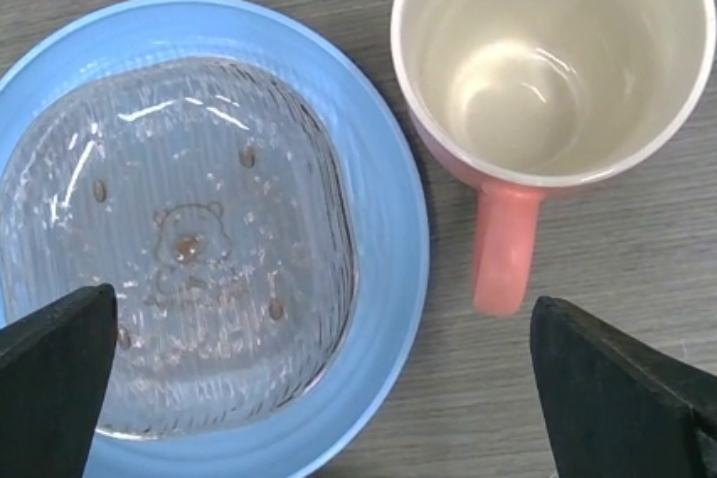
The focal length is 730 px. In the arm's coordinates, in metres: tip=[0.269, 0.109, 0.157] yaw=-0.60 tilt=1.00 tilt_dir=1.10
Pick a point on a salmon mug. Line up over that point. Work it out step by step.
Salmon mug: at (552, 4)
Spot straight below the gripper: (386, 309)
Offset right in the picture ≈ 0.058 m
Offset up in the picture ≈ 0.104 m
Picture right, in the arm's axes = (cos(yaw), sin(yaw)) = (cos(-0.60), sin(-0.60)) = (0.825, -0.565)
Picture up, in the arm's axes = (-sin(yaw), cos(yaw)) = (0.565, 0.825)
Move = offset right · picture right + offset up · picture up = 0.058 · (0.825, -0.565) + 0.104 · (0.565, 0.825) = (0.107, 0.053) m
Goal = tip + move = (0.269, 0.109) + (0.107, 0.053) = (0.376, 0.162) m
Distance to move = √(0.107² + 0.053²) = 0.119 m
Lined up before moving (within 0.02 m)? 0.119 ≥ 0.02, so no
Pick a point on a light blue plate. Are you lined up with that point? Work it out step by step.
Light blue plate: at (216, 470)
Spot straight below the gripper: (386, 309)
Offset right in the picture ≈ -0.065 m
Offset up in the picture ≈ -0.061 m
Picture right, in the arm's axes = (cos(yaw), sin(yaw)) = (cos(-0.60), sin(-0.60)) = (0.825, -0.565)
Picture up, in the arm's axes = (-sin(yaw), cos(yaw)) = (0.565, 0.825)
Move = offset right · picture right + offset up · picture up = -0.065 · (0.825, -0.565) + (-0.061) · (0.565, 0.825) = (-0.088, -0.014) m
Goal = tip + move = (0.269, 0.109) + (-0.088, -0.014) = (0.181, 0.095) m
Distance to move = √((-0.088)² + (-0.014)²) = 0.089 m
Lined up (within 0.02 m)? 0.089 ≥ 0.02, so no
